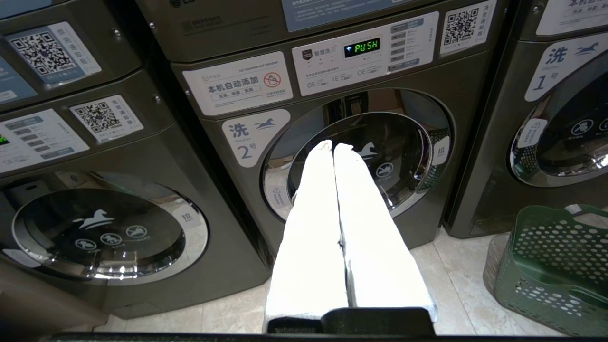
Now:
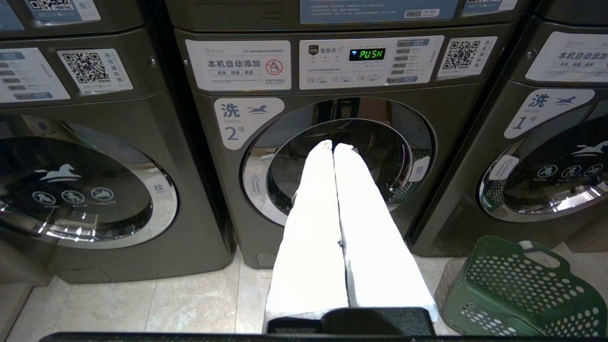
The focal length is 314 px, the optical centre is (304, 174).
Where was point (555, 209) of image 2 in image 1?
[599, 165]
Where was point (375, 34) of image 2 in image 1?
[366, 25]
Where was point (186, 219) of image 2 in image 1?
[219, 242]
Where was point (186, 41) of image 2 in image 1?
[183, 72]
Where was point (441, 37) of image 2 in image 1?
[436, 13]
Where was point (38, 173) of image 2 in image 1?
[76, 222]
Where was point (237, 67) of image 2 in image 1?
[236, 87]
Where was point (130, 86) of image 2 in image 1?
[141, 126]
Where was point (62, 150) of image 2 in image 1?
[95, 197]
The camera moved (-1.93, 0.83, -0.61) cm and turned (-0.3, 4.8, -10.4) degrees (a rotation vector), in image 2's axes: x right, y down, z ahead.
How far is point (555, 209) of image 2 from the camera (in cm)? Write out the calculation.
In image 1: (599, 165)
Lens distortion: small
Corrected for the turn = (599, 165) rotated by (0.3, -4.8, 10.4) degrees = (550, 211)
Shift in x = 550 - 555 = -5 px, too small to triangulate
Estimated depth: about 105.0 cm
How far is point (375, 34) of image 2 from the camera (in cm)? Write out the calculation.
In image 1: (366, 25)
Lens distortion: small
Corrected for the turn = (366, 25) rotated by (0.3, -4.8, 10.4) degrees = (365, 37)
Shift in x = 365 - 375 = -10 px
Pixels from centre = 365 - 304 = 61 px
Depth = (focal length * move right - pixels from centre * move ahead) / shift = (314 * (-1.93) - 61 * (-0.61)) / (-10) = (-606.02 - (-37.21)) / (-10) = -568.81 / (-10) = 56.9 cm
